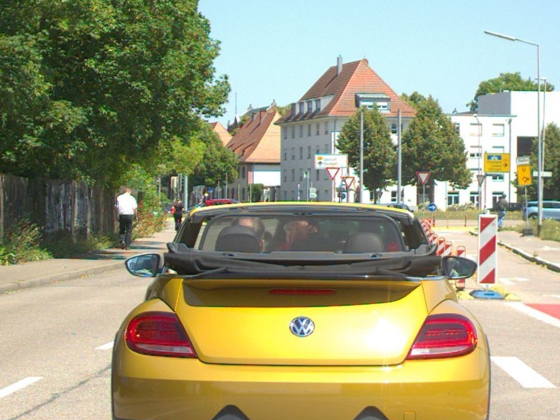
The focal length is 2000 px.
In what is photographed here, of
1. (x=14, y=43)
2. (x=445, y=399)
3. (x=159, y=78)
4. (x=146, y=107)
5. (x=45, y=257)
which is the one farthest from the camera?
(x=146, y=107)

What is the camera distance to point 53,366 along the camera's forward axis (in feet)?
59.4

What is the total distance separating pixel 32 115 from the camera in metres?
39.6

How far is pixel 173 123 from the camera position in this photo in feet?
169

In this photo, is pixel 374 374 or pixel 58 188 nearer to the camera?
pixel 374 374

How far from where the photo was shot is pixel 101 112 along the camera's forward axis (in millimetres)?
46259

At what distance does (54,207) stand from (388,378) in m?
41.7

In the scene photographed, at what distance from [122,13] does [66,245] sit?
11.7 meters

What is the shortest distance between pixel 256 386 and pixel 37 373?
29.7 ft

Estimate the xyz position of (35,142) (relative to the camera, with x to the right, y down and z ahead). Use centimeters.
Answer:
(-532, -146, 4372)

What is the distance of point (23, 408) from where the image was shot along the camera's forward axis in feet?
47.4

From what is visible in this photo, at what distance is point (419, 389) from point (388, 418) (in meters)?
0.23

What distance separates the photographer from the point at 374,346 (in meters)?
8.64

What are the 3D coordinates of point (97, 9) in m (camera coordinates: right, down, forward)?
(-3.67, -4.01, 40.19)

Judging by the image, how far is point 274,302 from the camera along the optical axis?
8555 millimetres

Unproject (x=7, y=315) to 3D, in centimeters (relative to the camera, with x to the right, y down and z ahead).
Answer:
(-365, 140, 2683)

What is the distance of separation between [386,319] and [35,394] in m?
7.06

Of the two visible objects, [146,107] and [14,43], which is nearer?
[14,43]

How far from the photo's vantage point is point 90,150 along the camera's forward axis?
150 ft

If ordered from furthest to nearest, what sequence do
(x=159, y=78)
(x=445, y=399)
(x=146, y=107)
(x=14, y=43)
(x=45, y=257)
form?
(x=146, y=107)
(x=159, y=78)
(x=45, y=257)
(x=14, y=43)
(x=445, y=399)

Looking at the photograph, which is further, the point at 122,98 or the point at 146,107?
the point at 146,107

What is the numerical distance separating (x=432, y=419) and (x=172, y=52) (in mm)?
38752

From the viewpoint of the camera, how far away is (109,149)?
46.9m
